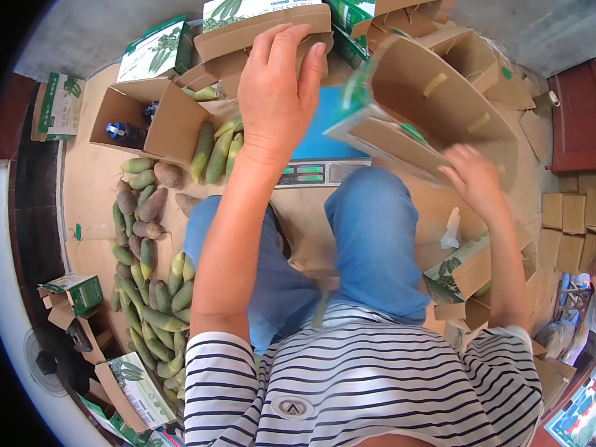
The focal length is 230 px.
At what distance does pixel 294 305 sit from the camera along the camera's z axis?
0.41 m

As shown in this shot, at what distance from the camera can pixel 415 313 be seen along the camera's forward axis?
388mm

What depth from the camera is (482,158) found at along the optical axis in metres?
0.24

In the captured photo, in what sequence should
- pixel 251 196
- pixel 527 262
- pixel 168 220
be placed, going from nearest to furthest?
pixel 251 196
pixel 527 262
pixel 168 220

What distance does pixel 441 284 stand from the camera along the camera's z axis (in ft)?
1.95

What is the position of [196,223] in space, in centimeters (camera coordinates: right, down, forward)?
(-13.7, 0.0, 28.7)

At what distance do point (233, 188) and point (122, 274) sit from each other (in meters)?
0.93

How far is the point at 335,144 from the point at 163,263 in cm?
78.6

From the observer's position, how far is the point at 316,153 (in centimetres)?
61.9

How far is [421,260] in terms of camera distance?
0.76 m

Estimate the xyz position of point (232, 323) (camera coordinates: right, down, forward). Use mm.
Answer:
(-86, 125, 263)

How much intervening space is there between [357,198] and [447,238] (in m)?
0.62

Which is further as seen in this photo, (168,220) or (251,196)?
(168,220)

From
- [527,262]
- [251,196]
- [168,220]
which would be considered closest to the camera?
[251,196]

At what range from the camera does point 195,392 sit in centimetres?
17.6

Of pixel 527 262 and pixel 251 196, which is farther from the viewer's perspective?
pixel 527 262

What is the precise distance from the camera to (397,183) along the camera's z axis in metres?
0.31

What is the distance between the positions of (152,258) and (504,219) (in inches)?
41.96

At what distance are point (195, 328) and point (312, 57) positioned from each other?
12.90 inches

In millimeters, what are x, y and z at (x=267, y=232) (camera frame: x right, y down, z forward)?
(-48, 14, 363)

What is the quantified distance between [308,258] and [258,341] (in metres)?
0.40

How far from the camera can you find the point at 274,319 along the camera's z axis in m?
0.36
